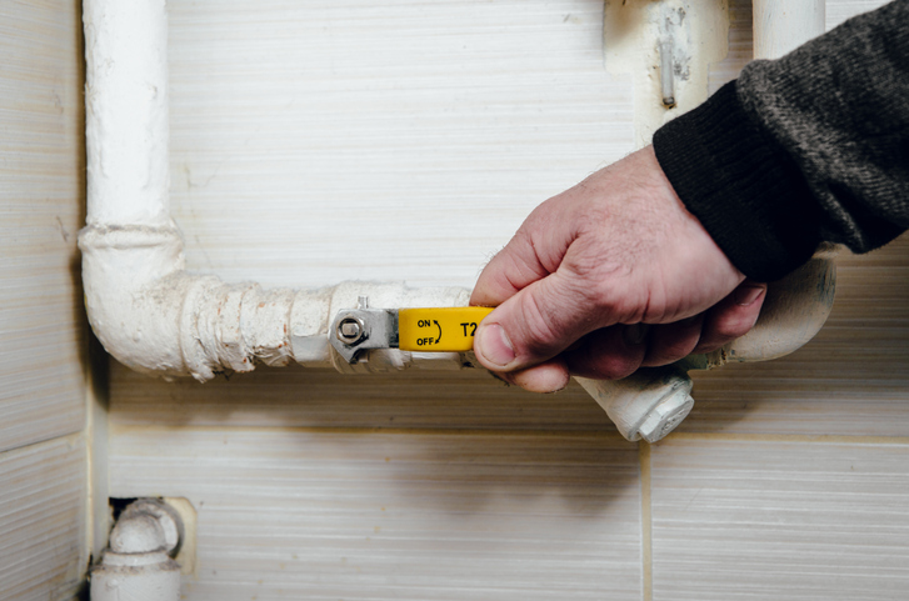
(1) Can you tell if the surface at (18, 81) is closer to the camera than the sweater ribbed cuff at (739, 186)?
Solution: no
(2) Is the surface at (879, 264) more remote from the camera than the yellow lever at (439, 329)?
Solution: yes
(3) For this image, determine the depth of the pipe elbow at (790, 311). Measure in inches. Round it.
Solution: 17 inches
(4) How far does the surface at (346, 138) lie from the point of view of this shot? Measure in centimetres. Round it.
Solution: 52 centimetres
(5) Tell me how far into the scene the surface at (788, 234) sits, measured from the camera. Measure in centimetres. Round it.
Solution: 34 centimetres
